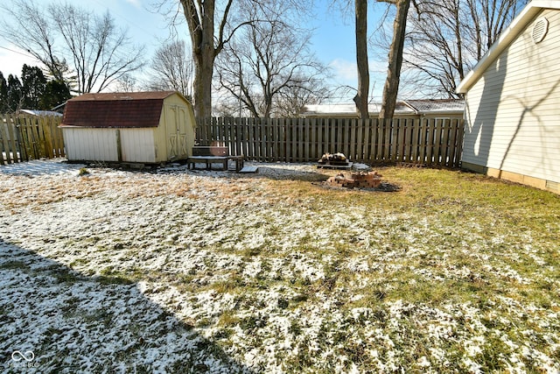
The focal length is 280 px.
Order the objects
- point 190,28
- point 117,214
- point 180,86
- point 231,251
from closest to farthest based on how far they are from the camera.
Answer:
point 231,251 → point 117,214 → point 190,28 → point 180,86

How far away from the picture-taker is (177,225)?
13.2 ft

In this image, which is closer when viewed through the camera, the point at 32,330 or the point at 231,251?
the point at 32,330

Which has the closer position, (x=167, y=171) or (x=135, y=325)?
(x=135, y=325)

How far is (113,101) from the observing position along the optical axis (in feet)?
30.3

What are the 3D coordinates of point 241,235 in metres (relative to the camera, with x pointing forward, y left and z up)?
(3.68, 0.51, -0.64)

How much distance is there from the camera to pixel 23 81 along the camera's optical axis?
114 ft

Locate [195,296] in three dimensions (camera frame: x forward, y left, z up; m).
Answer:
(2.34, 0.72, -0.93)

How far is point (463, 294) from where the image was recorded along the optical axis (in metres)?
2.35

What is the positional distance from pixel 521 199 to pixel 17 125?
15.2m

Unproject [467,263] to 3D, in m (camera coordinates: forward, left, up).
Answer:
(2.90, -1.97, -0.80)

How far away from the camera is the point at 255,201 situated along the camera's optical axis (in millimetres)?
5371

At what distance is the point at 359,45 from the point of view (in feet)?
37.6

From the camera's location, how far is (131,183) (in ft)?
22.7

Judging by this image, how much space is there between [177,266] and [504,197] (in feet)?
20.6

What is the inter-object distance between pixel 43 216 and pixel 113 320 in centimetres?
344

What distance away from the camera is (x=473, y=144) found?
9.05 m

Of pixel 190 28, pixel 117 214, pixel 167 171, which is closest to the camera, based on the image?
pixel 117 214

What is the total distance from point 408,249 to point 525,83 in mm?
6790

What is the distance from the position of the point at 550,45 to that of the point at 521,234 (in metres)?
5.46

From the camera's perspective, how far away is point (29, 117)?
10508mm

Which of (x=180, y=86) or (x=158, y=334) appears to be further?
(x=180, y=86)

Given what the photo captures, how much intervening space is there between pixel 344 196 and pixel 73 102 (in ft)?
31.8
